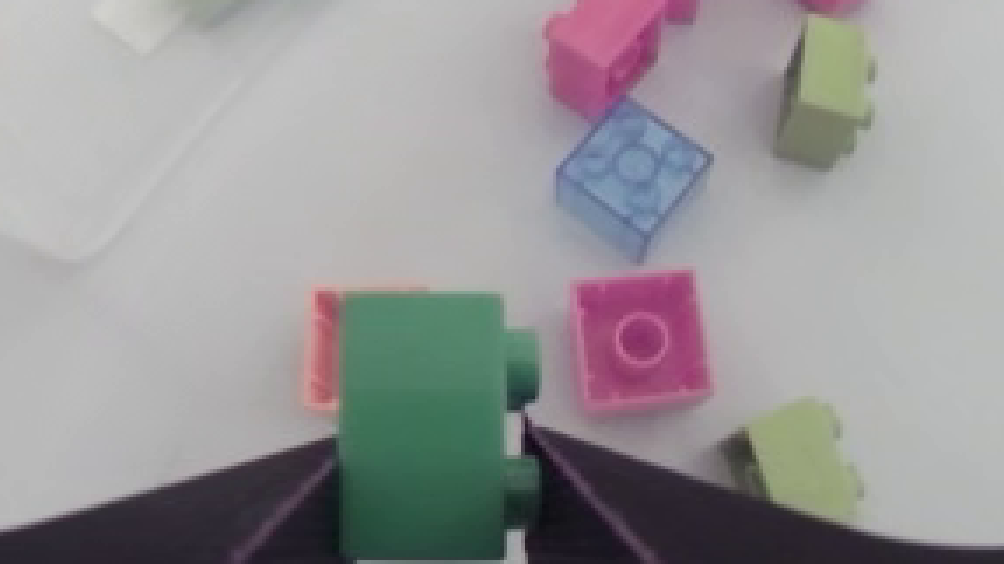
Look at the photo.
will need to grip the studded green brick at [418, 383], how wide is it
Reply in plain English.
2 cm, roughly.

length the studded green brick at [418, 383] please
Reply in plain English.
About 3 cm, I think.

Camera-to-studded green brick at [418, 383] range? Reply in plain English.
That's 10 cm.

